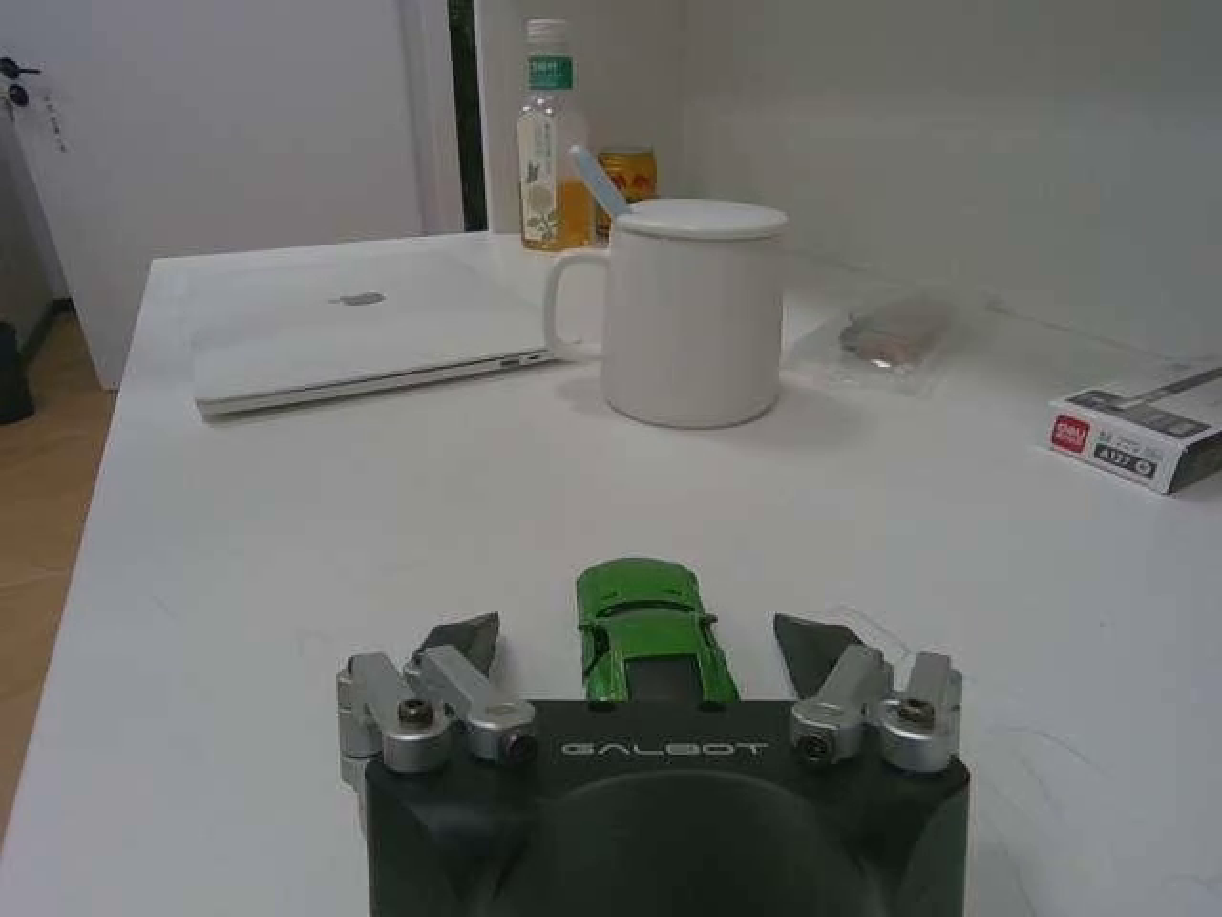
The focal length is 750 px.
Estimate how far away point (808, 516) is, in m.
0.29
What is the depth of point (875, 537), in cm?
27.9
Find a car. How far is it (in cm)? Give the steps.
Position in the image: (653, 627)
Endpoints: (581, 635), (713, 628)
Apparent size = √((713 − 581)² + (635 − 628)²) = 132 px
True size ≈ 3.5 cm
Distance = focal length × true size ÷ apparent size = 750 × 3.5 ÷ 132 = 19.9 cm
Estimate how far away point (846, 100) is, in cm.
64.8
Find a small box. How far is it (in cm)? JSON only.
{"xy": [1146, 430], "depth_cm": 31.1}
